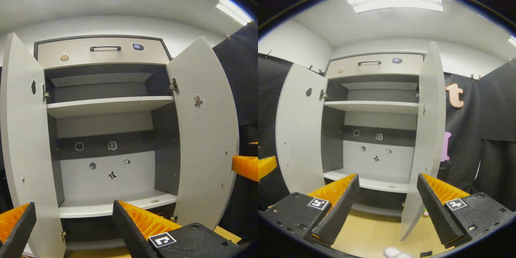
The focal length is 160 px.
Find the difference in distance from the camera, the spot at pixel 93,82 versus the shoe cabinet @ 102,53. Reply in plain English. About 18.9 centimetres.
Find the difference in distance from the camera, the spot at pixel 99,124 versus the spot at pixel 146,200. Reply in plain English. About 14.9 centimetres.
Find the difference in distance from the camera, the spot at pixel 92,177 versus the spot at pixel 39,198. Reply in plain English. About 44.0 centimetres.
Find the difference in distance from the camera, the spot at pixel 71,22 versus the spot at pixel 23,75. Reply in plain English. About 122.0 centimetres.
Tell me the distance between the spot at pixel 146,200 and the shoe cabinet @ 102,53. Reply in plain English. Best guess: 68.3 centimetres.
